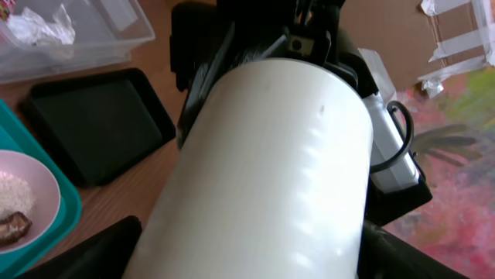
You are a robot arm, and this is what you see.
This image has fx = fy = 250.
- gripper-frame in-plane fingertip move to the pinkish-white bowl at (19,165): 30.8 cm to the left, then 10.6 cm down
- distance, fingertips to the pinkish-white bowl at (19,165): 39.0 cm
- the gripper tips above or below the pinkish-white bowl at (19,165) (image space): below
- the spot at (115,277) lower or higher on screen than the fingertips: lower
